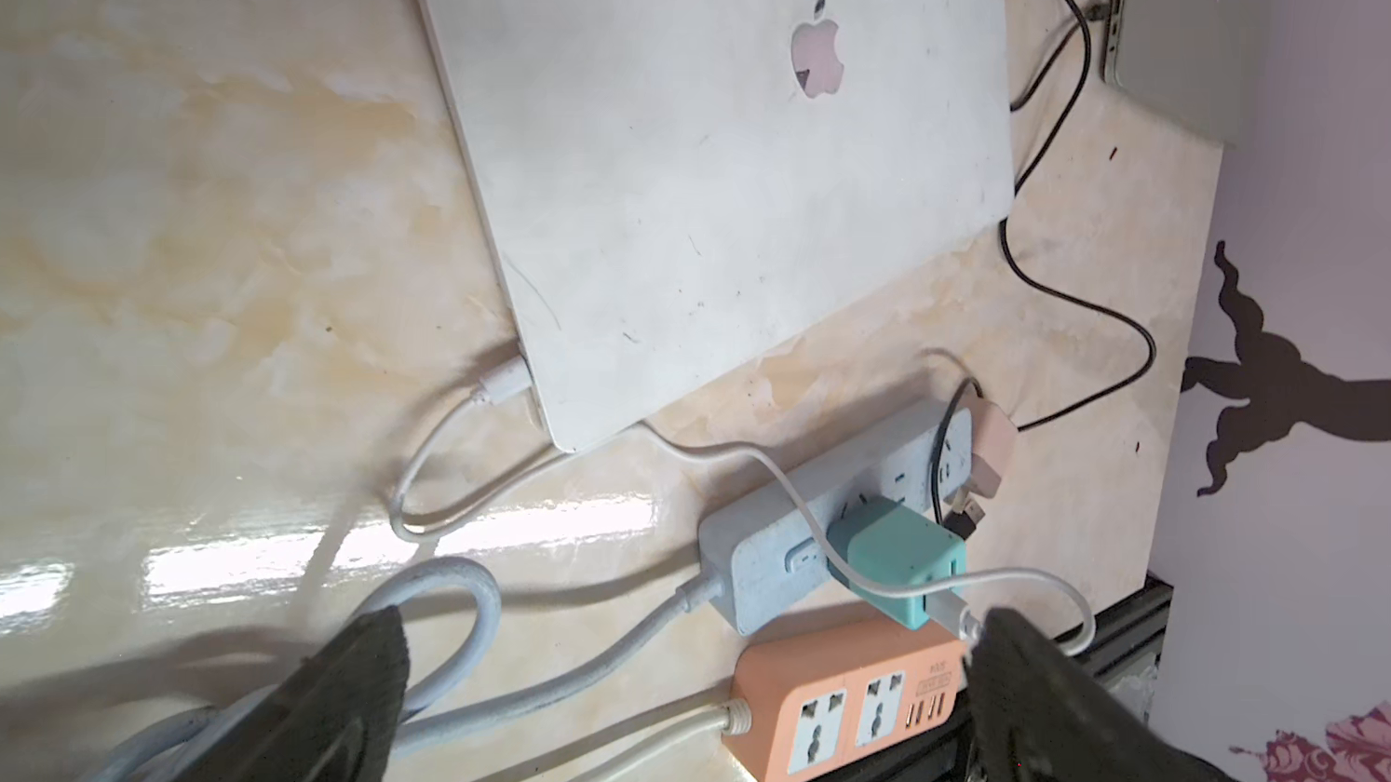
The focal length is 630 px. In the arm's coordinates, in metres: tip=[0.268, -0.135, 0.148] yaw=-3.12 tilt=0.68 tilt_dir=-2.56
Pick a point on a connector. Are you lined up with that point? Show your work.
Connector: at (506, 382)
Going straight down, the gripper lands at: (449, 425)
Gap right in the image ~ 0.017 m
Gap up in the image ~ 0.012 m
Image right, in the arm's axes = (cos(yaw), sin(yaw)) = (cos(-3.12), sin(-3.12)) = (-1.000, -0.022)
Image up, in the arm's axes = (-sin(yaw), cos(yaw)) = (0.022, -1.000)
Move = gap right * image right + gap up * image up = 0.017 * (-1.000, -0.022) + 0.012 * (0.022, -1.000) = (-0.017, -0.012) m
Target = tip + move = (0.268, -0.135) + (-0.017, -0.012) = (0.251, -0.147) m
Length of the move = sqrt((-0.017)**2 + (-0.012)**2) = 0.021 m
Lined up (within 0.02 m)? 0.021 >= 0.02, so no
